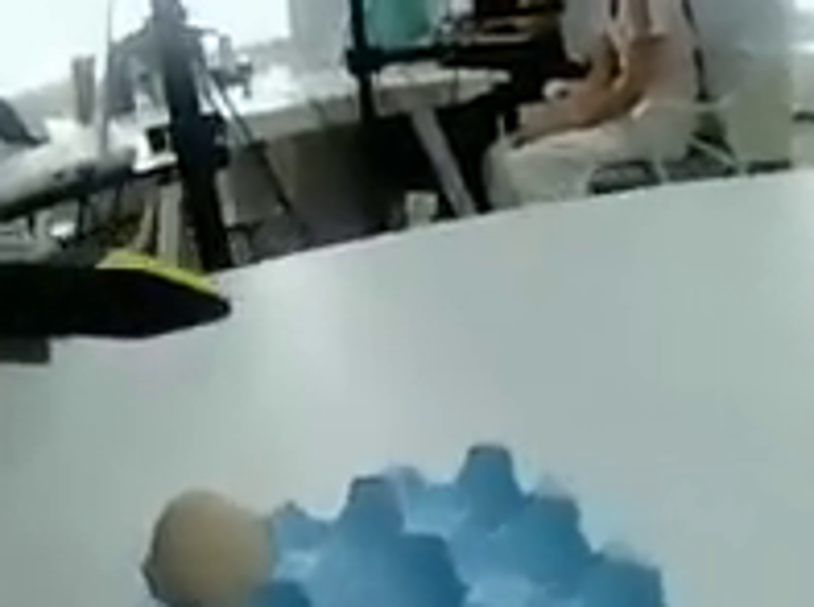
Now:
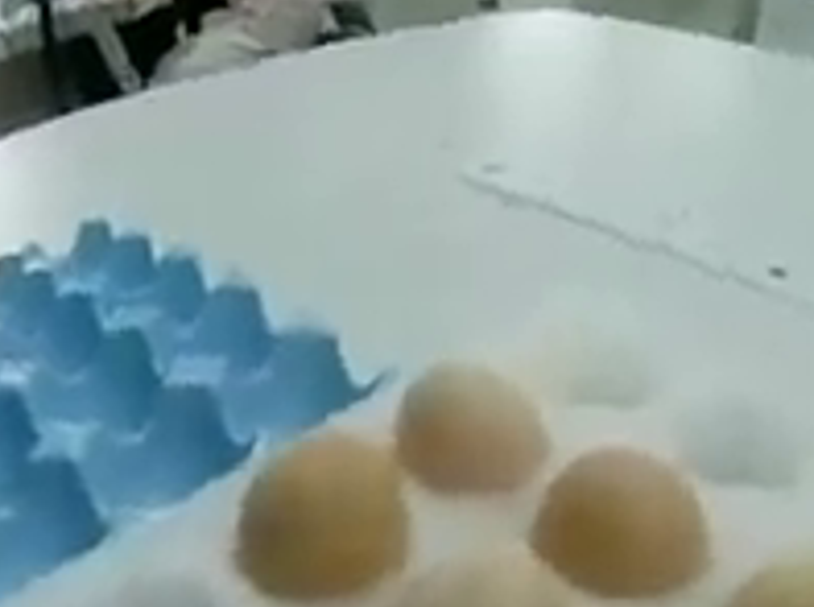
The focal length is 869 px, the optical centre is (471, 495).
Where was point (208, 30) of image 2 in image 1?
[534, 131]
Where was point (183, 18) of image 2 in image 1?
[502, 110]
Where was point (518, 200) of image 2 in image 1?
out of view
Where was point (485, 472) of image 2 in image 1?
out of view
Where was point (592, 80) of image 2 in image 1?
out of view
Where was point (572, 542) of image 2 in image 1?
out of view
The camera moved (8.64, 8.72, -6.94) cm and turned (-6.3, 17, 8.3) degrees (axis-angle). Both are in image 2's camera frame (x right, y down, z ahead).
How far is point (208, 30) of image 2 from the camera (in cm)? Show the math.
Same point in image 1: (534, 131)
Lens distortion: too large to triangulate
Depth by eye ≈ 208.0 cm
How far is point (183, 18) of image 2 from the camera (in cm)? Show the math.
Same point in image 1: (502, 110)
Lens distortion: too large to triangulate
Depth by eye ≈ 208.6 cm
